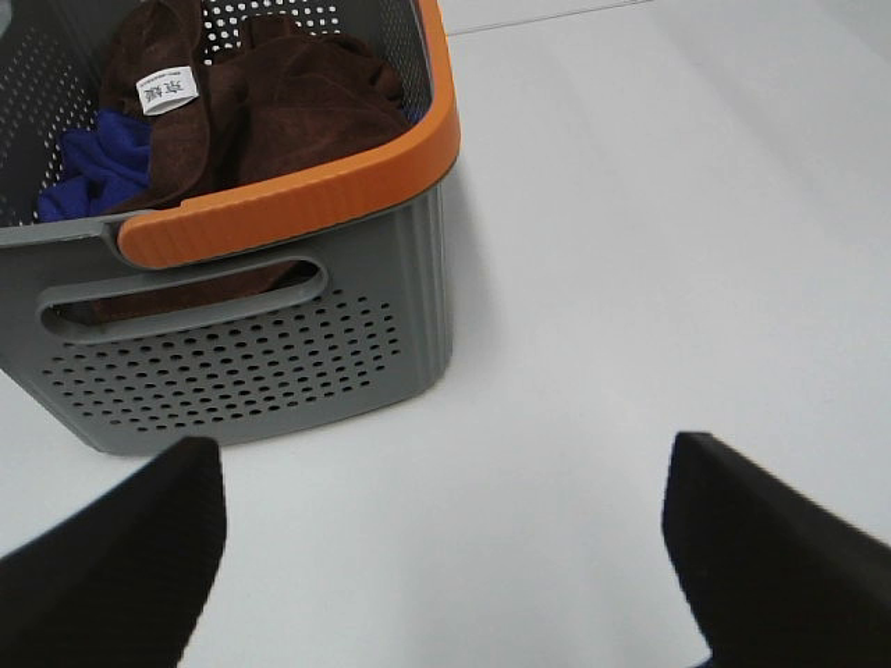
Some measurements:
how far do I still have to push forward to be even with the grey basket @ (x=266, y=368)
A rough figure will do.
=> 8 inches.
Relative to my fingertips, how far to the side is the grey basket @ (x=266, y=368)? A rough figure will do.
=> 3 inches left.
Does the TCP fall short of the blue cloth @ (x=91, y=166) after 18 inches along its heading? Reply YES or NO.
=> NO.
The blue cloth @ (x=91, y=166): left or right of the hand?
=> Left.
